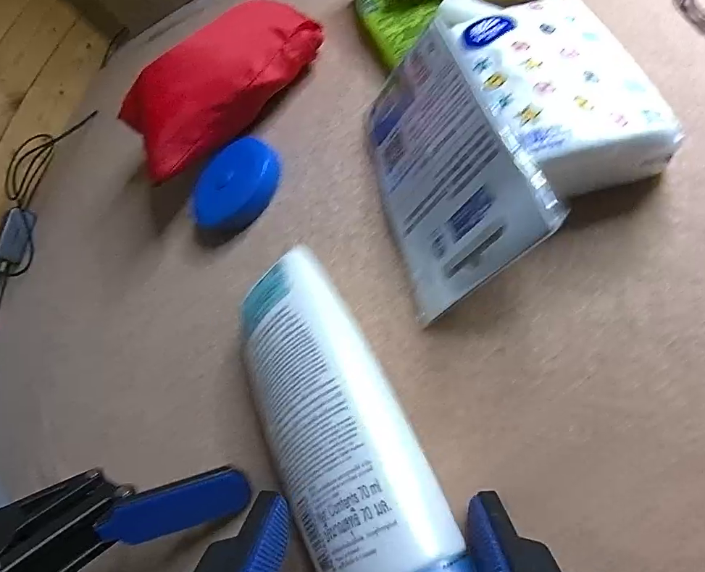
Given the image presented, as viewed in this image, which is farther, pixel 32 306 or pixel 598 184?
pixel 32 306

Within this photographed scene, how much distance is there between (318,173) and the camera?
0.637 ft

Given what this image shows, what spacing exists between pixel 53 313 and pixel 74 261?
4.8 cm

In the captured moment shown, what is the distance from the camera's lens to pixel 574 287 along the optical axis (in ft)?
0.399

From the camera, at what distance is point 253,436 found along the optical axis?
0.534 ft

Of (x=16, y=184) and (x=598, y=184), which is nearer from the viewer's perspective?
(x=598, y=184)

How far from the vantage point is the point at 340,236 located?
17.4 centimetres

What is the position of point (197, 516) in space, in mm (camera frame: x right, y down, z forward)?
(-59, 81, 141)

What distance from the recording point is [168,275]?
0.231 metres

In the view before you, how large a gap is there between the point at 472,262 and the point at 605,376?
1.95 inches

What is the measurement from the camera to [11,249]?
17.16 inches

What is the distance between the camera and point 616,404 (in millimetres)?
104

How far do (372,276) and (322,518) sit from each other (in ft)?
0.278

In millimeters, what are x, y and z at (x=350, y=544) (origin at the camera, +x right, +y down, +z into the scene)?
(-1, 64, 99)

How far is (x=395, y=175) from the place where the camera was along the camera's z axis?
0.159m

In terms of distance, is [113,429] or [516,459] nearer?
[516,459]

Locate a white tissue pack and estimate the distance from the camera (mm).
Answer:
(584, 95), 110 mm

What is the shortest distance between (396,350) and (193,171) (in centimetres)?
18.0

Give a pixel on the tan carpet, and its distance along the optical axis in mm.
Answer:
(664, 392), 98 mm
